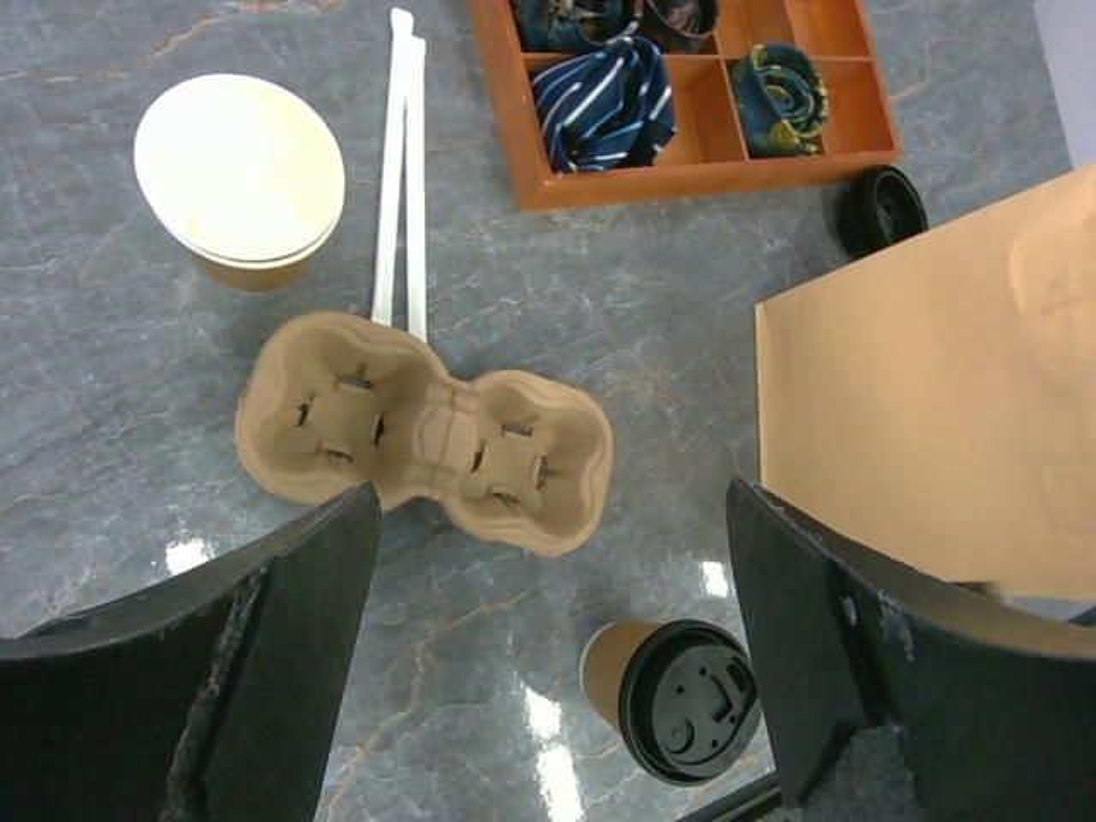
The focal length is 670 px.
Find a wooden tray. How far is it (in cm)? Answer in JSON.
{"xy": [858, 129], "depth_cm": 59.9}
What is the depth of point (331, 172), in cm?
32.2
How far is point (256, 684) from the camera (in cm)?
8.8
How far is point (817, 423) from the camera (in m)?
0.478
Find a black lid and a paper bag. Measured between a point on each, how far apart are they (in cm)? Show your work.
Black lid: at (690, 709), depth ≈ 36.5 cm
Paper bag: at (927, 372), depth ≈ 39.7 cm
Difference across the image ≈ 23.7 cm
Depth difference = 39.7 − 36.5 = 3.2 cm
Straight-line distance = √(difference across the image² + depth difference²) = √(23.7² + 3.2²) = 23.9 cm
